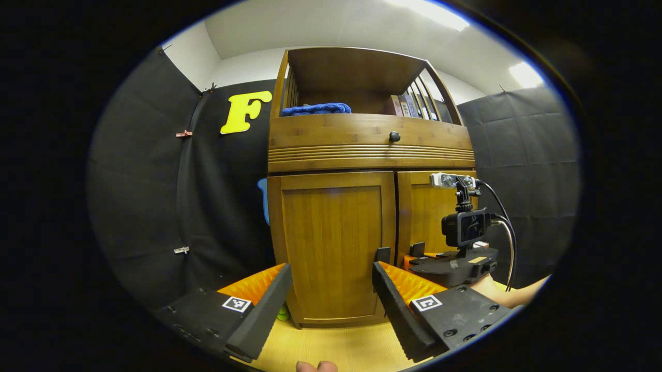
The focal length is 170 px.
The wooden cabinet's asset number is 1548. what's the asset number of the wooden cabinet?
The wooden cabinet's asset number is 1548.
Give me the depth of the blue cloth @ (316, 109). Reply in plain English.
The blue cloth @ (316, 109) has a depth from the camera of 402 mm.
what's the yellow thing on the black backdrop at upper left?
a letter F
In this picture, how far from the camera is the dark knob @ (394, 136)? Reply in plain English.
The dark knob @ (394, 136) sits 337 mm from the camera.
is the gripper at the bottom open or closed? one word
Open
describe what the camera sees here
A fisheye view of a wooden cabinet against black curtains, with gripper jaws in the foreground and a second camera-mounted device at the right.
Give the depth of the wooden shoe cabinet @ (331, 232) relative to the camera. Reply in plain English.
Measured from the camera, the wooden shoe cabinet @ (331, 232) is 352 mm away.
